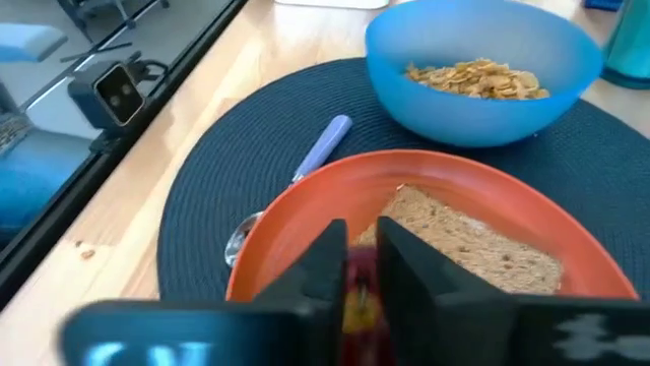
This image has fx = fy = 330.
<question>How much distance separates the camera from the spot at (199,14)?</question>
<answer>2.381 meters</answer>
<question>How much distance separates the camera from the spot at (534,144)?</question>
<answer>0.267 meters</answer>
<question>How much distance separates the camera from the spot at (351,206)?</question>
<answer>0.224 meters</answer>
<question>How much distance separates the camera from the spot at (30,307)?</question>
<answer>0.200 meters</answer>
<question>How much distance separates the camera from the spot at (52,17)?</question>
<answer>2.402 meters</answer>
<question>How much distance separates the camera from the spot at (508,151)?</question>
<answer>0.263 meters</answer>
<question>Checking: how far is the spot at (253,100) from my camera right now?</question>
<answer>0.328 meters</answer>
